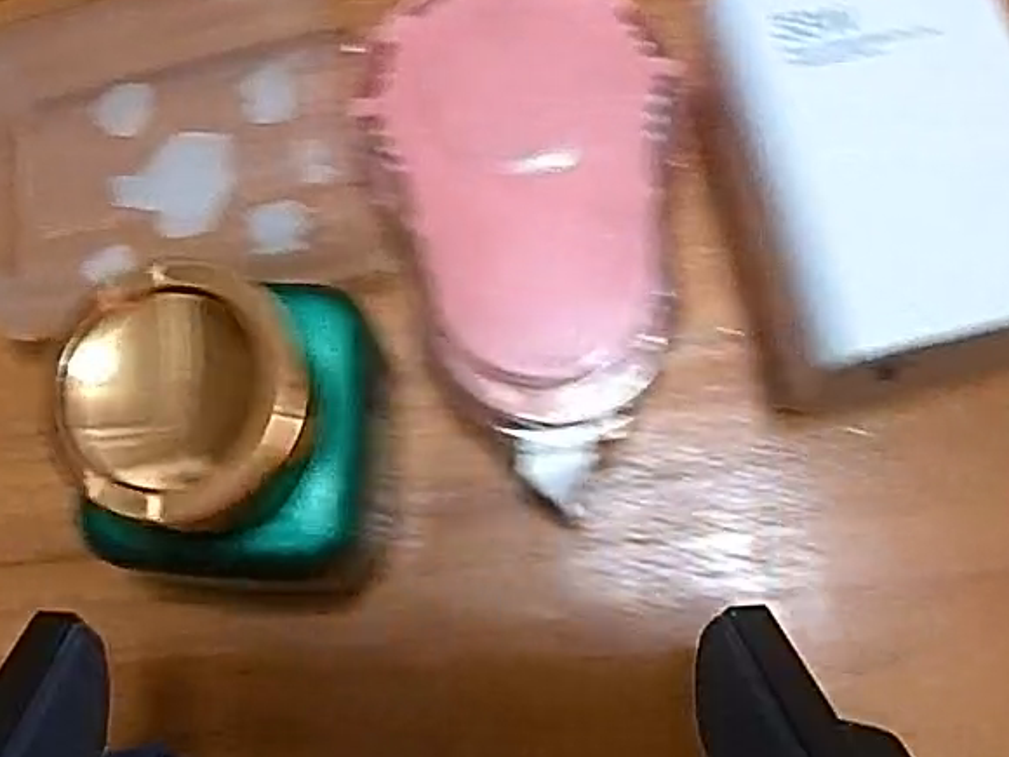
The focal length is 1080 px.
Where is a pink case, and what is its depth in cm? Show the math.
Location: (521, 94)
Edge pixels: (385, 193), (661, 203)
Size in pixels = √((661 − 385)² + (203 − 193)²) = 276 px
Real size ≈ 3.7 cm
Depth = focal length × real size ÷ size in pixels = 1080 × 3.7 ÷ 276 = 14.5 cm
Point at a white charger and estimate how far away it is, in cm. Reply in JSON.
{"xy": [926, 213], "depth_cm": 11.9}
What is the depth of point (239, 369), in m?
0.111
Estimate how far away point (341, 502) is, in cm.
12.3
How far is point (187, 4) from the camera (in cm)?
17.6
